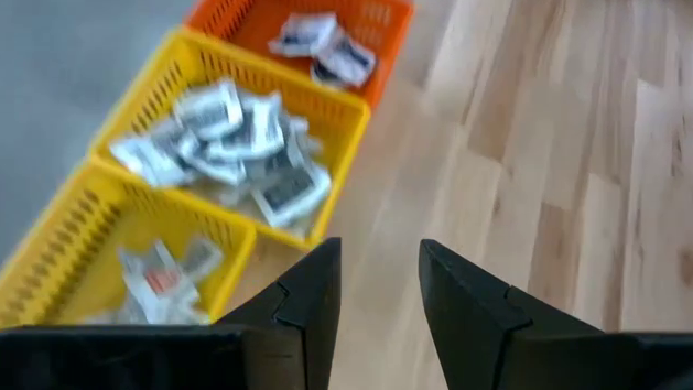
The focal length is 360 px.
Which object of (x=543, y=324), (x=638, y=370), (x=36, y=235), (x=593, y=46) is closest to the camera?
(x=638, y=370)

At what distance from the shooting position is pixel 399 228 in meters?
0.294

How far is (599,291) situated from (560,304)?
0.042 metres

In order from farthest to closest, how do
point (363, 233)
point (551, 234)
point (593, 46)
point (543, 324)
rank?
point (593, 46)
point (551, 234)
point (363, 233)
point (543, 324)

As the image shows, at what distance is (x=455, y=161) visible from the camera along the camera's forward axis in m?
0.323

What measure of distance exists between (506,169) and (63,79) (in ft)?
4.552

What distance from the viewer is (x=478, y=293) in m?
0.070

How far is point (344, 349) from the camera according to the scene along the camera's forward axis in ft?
0.841

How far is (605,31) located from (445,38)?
0.684 feet

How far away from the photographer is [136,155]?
22.6 centimetres

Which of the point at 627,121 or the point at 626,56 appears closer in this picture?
the point at 627,121

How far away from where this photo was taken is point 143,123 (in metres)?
0.248

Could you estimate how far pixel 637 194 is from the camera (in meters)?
0.343

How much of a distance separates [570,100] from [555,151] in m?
0.068

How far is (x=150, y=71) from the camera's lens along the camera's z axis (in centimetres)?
24.1

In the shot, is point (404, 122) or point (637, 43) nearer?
point (404, 122)

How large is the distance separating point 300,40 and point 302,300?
29.8 cm

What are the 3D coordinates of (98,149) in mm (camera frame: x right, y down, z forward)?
(-152, -28, 219)

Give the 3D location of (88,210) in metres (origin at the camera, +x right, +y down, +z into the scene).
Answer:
(-0.162, 0.010, 0.224)

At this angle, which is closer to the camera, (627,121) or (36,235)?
(36,235)

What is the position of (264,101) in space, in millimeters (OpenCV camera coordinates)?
(-58, -66, 257)

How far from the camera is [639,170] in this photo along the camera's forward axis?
0.353 metres

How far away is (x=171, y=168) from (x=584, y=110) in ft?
1.291
